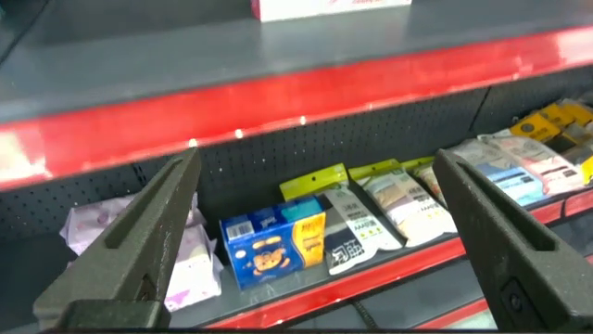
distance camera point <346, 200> 64.5 centimetres
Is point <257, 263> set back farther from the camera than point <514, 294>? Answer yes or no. yes
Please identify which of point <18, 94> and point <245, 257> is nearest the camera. point <18, 94>
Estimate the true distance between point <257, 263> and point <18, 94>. 37.8 centimetres
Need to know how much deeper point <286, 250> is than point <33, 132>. 30.4 centimetres
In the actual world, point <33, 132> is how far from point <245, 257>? 33.5 centimetres
